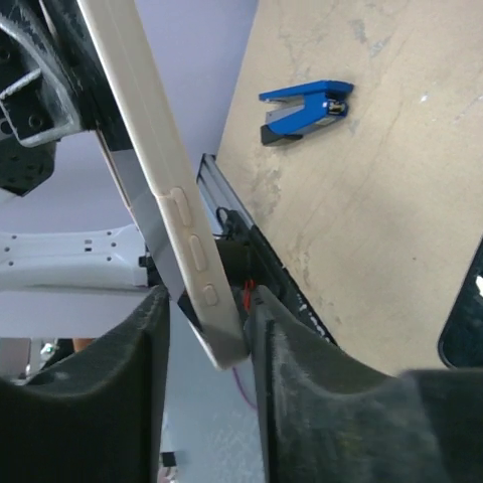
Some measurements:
Operator: Relative to the gripper, how far over to the left or right is the blue stapler?
A. 3.9 inches right
B. 3.9 inches left
Robot: A
